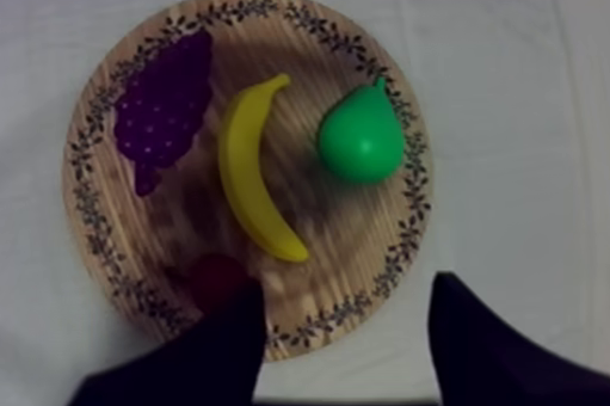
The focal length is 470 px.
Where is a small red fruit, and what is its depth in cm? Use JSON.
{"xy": [215, 278], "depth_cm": 31.5}
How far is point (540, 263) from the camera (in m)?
0.459
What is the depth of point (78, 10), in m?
0.299
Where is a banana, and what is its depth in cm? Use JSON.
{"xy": [252, 171], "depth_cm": 32.7}
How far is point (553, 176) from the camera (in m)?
0.459
